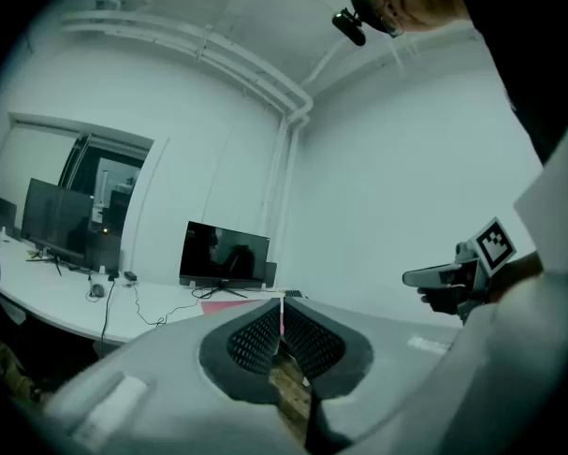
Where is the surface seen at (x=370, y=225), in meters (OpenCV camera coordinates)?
(0.664, -0.019, 0.993)

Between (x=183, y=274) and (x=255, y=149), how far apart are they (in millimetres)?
1339

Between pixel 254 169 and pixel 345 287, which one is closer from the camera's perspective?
pixel 345 287

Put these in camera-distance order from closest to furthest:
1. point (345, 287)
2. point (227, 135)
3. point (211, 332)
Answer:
point (211, 332)
point (345, 287)
point (227, 135)

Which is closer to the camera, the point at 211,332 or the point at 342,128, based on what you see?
the point at 211,332

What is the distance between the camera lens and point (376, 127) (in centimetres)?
105.7

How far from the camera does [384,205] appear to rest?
93.6 cm

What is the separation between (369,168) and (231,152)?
1.271 meters

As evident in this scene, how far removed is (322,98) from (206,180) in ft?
7.199

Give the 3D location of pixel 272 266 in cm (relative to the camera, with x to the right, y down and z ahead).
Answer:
(-10.7, 36.8, 130.7)

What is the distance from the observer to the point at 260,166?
1421 millimetres

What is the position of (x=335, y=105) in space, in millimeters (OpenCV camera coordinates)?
(709, -1694, 1534)

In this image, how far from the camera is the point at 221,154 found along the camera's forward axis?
3.806ft

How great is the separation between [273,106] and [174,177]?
153.8cm

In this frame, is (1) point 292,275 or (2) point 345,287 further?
(1) point 292,275

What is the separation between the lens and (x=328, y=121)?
1580mm

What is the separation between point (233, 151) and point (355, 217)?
127.3 cm

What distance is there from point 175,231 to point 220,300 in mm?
612

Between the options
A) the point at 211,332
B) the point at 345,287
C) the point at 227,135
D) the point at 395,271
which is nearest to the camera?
the point at 211,332

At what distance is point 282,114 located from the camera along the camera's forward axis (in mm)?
1596

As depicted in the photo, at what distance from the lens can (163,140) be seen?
82.9 centimetres

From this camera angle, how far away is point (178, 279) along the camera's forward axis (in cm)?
89.9

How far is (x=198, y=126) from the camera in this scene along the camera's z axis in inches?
39.76
